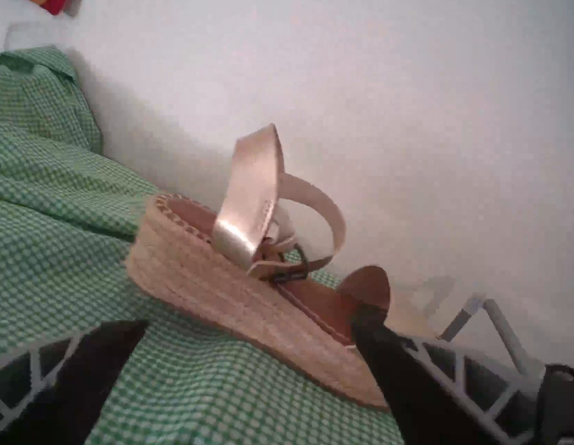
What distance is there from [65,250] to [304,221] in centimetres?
28.3

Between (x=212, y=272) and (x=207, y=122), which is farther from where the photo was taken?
(x=207, y=122)

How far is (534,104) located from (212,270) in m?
0.38

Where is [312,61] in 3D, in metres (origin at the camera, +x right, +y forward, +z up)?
(0.032, 0.391, 0.188)

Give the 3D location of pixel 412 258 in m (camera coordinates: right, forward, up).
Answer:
(0.154, 0.418, -0.043)

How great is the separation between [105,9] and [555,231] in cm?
65.2

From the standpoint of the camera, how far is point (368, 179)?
409 mm

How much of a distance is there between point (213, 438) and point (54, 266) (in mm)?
161

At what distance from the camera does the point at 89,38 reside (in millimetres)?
446

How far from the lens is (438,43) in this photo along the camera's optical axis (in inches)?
14.06

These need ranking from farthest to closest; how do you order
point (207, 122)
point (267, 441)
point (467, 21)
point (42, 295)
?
point (207, 122) > point (467, 21) > point (42, 295) > point (267, 441)

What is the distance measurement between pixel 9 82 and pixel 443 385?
0.51 metres

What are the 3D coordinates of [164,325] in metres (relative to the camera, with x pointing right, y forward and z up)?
(-0.083, 0.220, -0.070)

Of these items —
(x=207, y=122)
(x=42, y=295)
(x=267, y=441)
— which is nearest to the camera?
(x=267, y=441)

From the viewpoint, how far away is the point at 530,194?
37.1 centimetres

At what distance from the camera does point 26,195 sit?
0.795 feet

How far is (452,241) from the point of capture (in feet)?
1.32

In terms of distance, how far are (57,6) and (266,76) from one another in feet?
1.15

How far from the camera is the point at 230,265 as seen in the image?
194 millimetres

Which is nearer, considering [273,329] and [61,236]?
[273,329]

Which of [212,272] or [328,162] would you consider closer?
[212,272]

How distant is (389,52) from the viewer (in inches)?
14.60

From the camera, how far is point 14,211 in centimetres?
22.2
